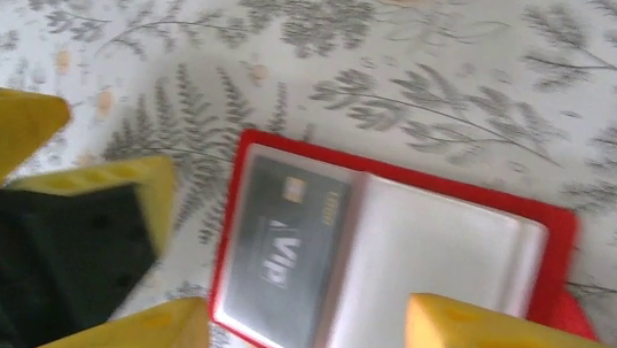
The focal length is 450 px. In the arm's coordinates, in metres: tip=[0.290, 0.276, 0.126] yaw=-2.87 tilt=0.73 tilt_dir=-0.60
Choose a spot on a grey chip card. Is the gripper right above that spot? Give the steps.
Grey chip card: pixel (282, 250)
Going straight down, the gripper lands at: (434, 252)
Gap right in the image ≈ -0.072 m
Gap up in the image ≈ -0.002 m
Image right, in the arm's axes = (cos(yaw), sin(yaw)) = (cos(-2.87), sin(-2.87)) = (-0.963, -0.268)
Image up, in the arm's axes = (-sin(yaw), cos(yaw)) = (0.268, -0.963)
Move = gap right × image right + gap up × image up = -0.072 × (-0.963, -0.268) + (-0.002) × (0.268, -0.963) = (0.069, 0.021) m
Goal = tip + move = (0.290, 0.276) + (0.069, 0.021) = (0.359, 0.297) m
Distance to move = √(0.069² + 0.021²) = 0.072 m
Lined up (within 0.02 m)? 0.072 ≥ 0.02, so no
